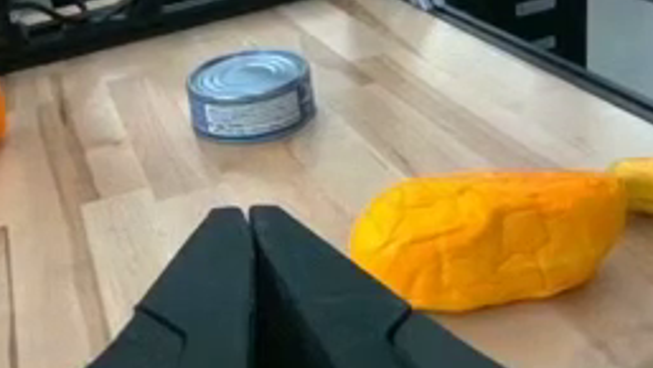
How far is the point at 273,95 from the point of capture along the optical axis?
0.52 meters

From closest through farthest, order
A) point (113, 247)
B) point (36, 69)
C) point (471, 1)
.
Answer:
point (113, 247) < point (36, 69) < point (471, 1)

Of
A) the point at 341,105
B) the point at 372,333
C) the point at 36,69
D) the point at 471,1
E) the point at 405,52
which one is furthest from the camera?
the point at 471,1

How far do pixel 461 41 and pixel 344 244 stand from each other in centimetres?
27.5

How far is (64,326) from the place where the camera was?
382 millimetres

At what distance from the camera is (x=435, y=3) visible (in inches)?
28.10

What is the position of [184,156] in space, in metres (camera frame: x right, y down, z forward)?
(-0.092, -0.018, 0.524)

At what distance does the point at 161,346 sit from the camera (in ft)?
0.22

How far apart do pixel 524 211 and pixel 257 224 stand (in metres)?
0.27

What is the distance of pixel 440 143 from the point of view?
50.2cm

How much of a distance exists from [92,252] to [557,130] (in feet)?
0.89

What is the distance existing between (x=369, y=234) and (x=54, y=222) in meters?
0.20

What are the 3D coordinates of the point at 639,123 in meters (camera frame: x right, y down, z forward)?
(0.171, -0.036, 0.498)

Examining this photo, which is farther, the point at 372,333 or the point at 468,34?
the point at 468,34

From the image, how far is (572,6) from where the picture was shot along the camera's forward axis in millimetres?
889

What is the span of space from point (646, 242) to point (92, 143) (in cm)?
34.2

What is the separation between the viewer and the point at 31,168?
0.53m

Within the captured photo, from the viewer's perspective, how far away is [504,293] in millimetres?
363

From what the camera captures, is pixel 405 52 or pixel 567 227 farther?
pixel 405 52

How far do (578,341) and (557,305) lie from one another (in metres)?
0.02

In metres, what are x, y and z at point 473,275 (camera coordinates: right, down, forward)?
(0.057, 0.036, 0.356)

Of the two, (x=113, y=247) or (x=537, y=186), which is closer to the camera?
(x=537, y=186)

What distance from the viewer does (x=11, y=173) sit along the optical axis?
529 millimetres
